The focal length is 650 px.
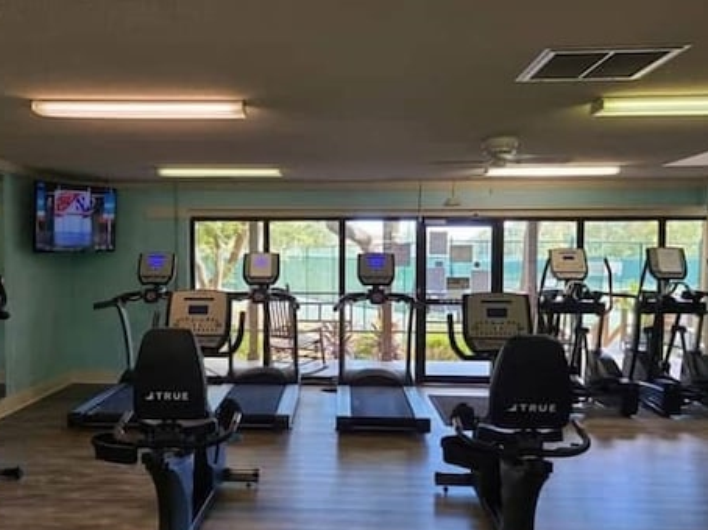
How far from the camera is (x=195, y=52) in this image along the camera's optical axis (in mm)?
2858

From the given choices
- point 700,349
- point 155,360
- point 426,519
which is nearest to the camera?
point 155,360

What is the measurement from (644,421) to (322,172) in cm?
414

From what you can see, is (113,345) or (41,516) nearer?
(41,516)

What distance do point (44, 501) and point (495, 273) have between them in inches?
229

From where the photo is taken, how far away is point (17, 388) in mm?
6576

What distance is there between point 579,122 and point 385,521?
9.60ft

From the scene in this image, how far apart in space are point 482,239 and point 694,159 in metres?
2.55

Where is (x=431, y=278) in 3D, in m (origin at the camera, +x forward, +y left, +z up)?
(8.28, -0.96, -0.17)

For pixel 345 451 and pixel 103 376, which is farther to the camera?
pixel 103 376

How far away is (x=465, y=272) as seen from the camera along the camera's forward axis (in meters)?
8.30

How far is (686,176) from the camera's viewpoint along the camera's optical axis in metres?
7.88

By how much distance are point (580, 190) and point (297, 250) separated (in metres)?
3.54

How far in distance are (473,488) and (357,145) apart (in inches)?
111

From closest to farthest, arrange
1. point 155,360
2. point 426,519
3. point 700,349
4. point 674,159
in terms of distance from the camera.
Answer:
point 155,360 → point 426,519 → point 674,159 → point 700,349

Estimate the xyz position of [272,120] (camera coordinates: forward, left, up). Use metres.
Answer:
(4.38, 0.56, 0.98)

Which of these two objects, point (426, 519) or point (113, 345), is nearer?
point (426, 519)

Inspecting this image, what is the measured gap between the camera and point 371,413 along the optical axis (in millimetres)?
6050

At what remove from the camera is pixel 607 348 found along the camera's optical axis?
8376mm

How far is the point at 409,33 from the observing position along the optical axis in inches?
105

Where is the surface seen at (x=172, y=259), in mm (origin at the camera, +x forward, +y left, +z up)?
(6977, 1994, 60)

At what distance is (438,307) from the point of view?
8258 millimetres

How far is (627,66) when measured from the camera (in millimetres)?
3188
